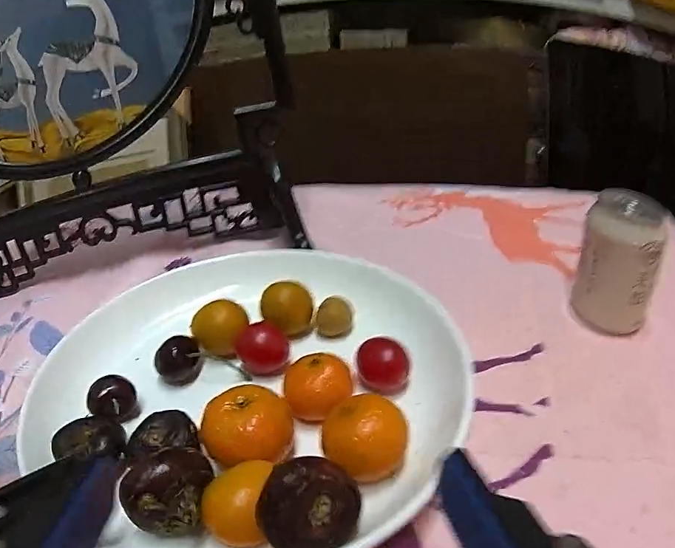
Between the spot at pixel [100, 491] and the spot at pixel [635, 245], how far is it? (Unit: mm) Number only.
309
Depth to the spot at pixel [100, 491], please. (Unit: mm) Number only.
92
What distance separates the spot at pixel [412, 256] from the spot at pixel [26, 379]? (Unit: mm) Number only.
331
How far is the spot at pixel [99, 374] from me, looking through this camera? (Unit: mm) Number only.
267
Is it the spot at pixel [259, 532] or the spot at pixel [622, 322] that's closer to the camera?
spot at pixel [259, 532]
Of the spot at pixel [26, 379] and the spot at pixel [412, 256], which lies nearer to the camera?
spot at pixel [26, 379]
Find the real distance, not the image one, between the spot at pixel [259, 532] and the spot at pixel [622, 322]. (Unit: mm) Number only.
272
